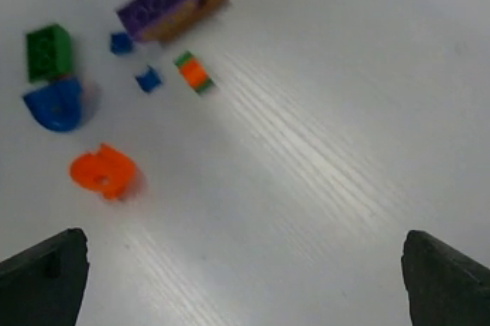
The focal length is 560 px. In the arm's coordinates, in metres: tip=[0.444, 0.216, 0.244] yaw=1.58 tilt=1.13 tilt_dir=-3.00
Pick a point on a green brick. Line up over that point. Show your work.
Green brick: at (48, 48)
Where the gripper would land: (351, 280)
Offset right in the image ≈ -0.241 m
Offset up in the image ≈ 0.188 m
Image right, in the arm's axes = (cos(yaw), sin(yaw)) = (cos(1.58), sin(1.58)) = (-0.009, 1.000)
Image up, in the arm's axes = (-sin(yaw), cos(yaw)) = (-1.000, -0.009)
Move = offset right × image right + offset up × image up = -0.241 × (-0.009, 1.000) + 0.188 × (-1.000, -0.009) = (-0.186, -0.243) m
New position = tip + move = (0.444, 0.216) + (-0.186, -0.243) = (0.258, -0.027) m
Length of the move = √((-0.186)² + (-0.243)²) = 0.306 m
Already lined up (within 0.02 m)? 0.306 ≥ 0.02, so no
